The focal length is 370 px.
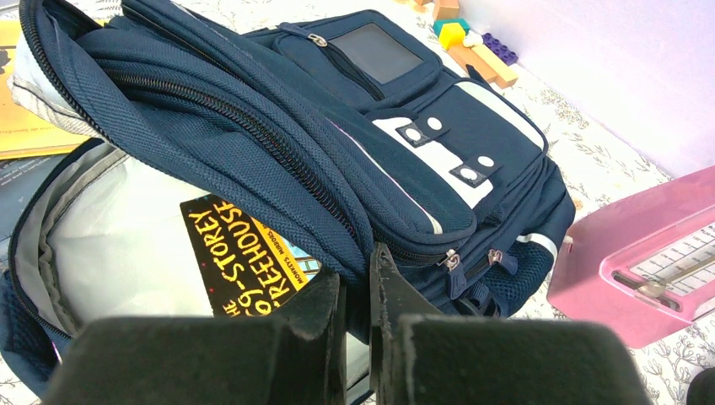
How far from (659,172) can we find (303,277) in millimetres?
464

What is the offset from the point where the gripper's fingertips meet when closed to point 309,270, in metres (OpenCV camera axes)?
(-0.040, 0.032, 0.137)

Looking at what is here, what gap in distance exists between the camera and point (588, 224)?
1.175 feet

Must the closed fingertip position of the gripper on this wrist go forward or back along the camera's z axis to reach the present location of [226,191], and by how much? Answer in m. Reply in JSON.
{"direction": "back", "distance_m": 0.039}

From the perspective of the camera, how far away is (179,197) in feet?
1.016

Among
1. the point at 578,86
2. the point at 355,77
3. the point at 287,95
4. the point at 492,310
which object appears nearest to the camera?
the point at 287,95

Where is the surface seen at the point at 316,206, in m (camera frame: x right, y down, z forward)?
(-0.015, 0.000, 0.125)

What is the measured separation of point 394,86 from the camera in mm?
355

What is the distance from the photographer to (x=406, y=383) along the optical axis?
32 millimetres

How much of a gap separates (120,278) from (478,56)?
496 mm

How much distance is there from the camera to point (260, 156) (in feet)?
0.401

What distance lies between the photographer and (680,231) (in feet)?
0.833

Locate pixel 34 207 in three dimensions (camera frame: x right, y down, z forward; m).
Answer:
(-0.235, 0.001, 0.260)

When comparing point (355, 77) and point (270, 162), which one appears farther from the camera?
point (355, 77)

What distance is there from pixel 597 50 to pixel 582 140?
0.109m

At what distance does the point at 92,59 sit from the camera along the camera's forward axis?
11.0cm

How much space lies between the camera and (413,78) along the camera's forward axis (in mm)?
369

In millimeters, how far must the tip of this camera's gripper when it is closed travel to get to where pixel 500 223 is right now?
161

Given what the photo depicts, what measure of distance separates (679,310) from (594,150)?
9.29 inches

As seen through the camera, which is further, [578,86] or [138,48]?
[578,86]

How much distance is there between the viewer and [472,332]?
3.3 centimetres

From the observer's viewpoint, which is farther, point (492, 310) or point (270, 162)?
point (492, 310)

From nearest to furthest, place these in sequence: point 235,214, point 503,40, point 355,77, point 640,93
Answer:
point 235,214 < point 355,77 < point 640,93 < point 503,40

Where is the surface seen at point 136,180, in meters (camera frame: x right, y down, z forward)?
(-0.197, -0.022, 0.316)

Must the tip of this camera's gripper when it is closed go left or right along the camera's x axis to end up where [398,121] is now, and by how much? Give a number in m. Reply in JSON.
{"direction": "right", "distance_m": 0.033}

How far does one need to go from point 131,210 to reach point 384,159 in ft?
0.715

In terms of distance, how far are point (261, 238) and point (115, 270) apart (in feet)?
0.374
